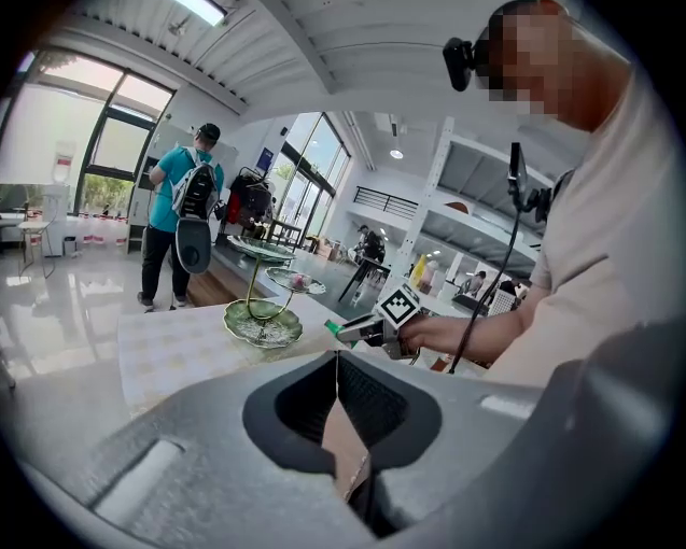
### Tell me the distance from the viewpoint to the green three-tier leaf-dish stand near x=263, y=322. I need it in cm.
49.5 cm

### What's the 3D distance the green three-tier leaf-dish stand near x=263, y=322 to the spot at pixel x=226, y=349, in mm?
159 mm

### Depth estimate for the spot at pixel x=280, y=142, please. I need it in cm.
294.8 cm

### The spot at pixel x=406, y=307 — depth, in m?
0.308 m

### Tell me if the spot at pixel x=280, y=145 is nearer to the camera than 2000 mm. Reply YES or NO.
NO

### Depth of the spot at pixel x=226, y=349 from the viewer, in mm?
344 mm

